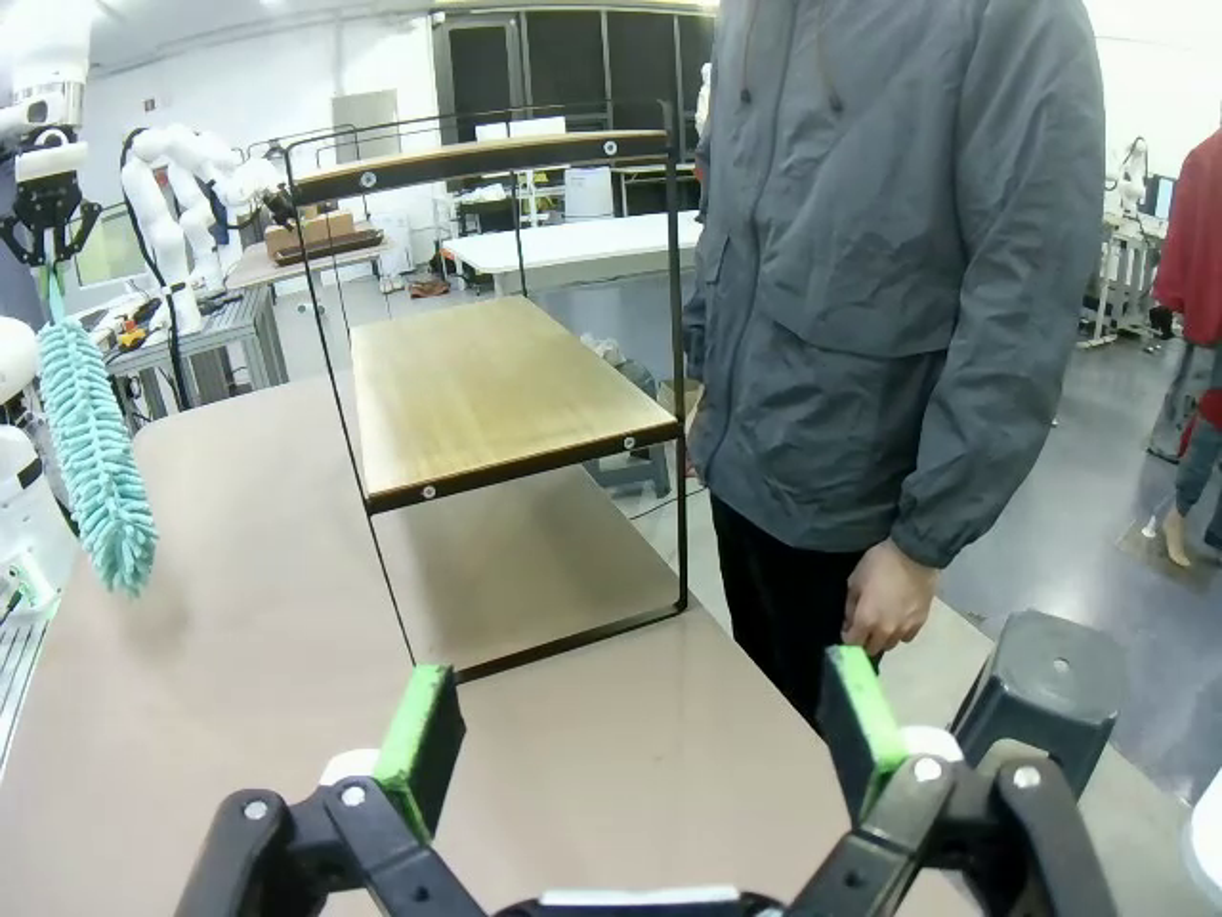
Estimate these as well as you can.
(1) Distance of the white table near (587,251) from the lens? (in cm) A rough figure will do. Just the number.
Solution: 190
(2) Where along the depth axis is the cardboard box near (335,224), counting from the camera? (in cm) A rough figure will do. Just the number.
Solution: 229
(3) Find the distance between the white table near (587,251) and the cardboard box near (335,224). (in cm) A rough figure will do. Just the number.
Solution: 107
